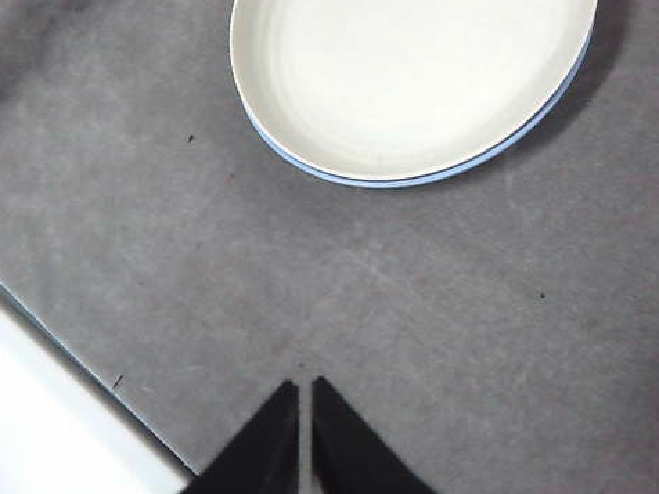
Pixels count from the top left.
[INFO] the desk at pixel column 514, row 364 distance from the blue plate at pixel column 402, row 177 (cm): 10.7
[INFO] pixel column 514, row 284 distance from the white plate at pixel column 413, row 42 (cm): 15.4
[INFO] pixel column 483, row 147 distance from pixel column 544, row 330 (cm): 9.3
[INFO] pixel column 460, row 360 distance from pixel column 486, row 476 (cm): 5.4
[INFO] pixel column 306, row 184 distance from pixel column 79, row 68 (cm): 20.7
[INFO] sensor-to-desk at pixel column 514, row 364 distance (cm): 30.4
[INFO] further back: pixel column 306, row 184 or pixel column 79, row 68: pixel column 79, row 68
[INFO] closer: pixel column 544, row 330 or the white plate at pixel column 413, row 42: pixel column 544, row 330
